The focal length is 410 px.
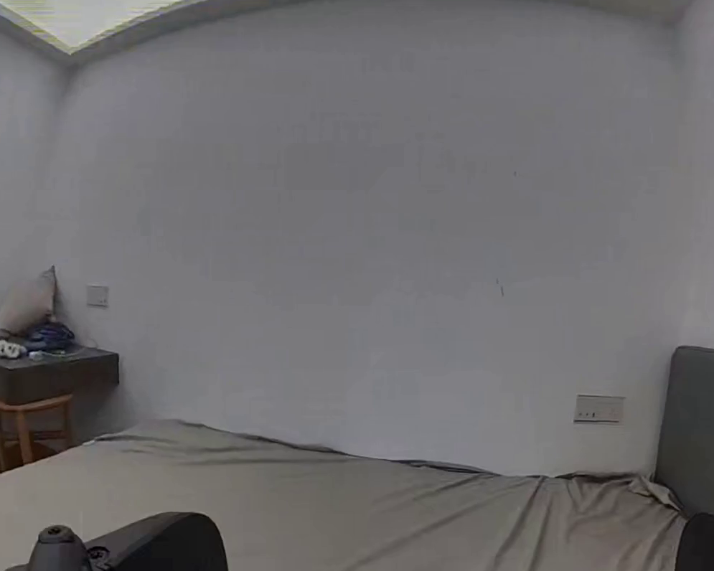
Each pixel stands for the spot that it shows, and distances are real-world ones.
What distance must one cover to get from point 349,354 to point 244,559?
2.608 ft

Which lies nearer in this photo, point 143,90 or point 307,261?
point 307,261

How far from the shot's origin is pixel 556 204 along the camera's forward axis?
1246 mm

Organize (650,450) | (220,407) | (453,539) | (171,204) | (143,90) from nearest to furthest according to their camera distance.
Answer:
1. (453,539)
2. (650,450)
3. (220,407)
4. (171,204)
5. (143,90)

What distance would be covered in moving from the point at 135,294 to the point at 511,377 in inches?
63.01

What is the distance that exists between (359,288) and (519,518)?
893 millimetres

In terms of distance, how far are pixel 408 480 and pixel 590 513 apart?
22.44 inches

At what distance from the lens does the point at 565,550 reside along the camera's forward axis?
0.72 meters

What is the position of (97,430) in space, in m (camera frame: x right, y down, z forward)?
(-1.347, 0.662, 1.744)

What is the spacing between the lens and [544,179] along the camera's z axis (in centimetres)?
126.2

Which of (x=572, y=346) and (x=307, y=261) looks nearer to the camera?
(x=572, y=346)

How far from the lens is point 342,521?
0.91 metres

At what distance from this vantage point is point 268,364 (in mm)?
1492

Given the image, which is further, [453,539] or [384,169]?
[384,169]

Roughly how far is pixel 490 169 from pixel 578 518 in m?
1.14

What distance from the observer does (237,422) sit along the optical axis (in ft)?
4.98

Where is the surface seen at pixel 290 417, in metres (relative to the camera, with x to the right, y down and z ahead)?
(-0.257, 0.479, 1.457)

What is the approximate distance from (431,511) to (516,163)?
44.89 inches

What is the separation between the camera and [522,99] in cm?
130.0

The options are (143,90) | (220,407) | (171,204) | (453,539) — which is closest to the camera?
(453,539)

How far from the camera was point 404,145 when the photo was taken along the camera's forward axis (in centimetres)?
140.6

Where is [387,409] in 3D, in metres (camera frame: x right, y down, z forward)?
(0.098, 0.424, 1.360)

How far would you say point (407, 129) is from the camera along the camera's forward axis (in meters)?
1.41
